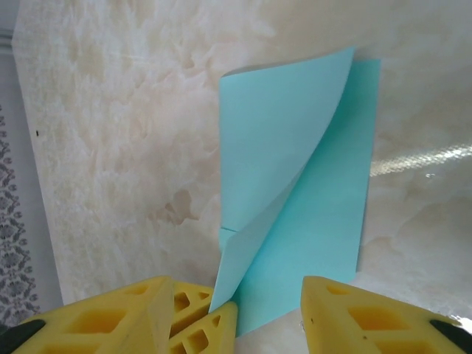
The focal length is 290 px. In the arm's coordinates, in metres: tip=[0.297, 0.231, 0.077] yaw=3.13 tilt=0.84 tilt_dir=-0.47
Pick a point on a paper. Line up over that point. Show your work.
Paper: pixel (290, 228)
Where the gripper would land: (337, 240)
Gap right in the image ≈ -0.027 m
Gap up in the image ≈ 0.002 m
Image right, in the arm's axes = (cos(yaw), sin(yaw)) = (cos(3.13), sin(3.13)) = (-1.000, 0.012)
Image up, in the arm's axes = (-sin(yaw), cos(yaw)) = (-0.012, -1.000)
Move = gap right × image right + gap up × image up = -0.027 × (-1.000, 0.012) + 0.002 × (-0.012, -1.000) = (0.027, -0.002) m
Goal = tip + move = (0.297, 0.231) + (0.027, -0.002) = (0.324, 0.229) m
Distance to move = √(0.027² + (-0.002)²) = 0.027 m
Lined up before the move (within 0.02 m)? 0.027 ≥ 0.02, so no
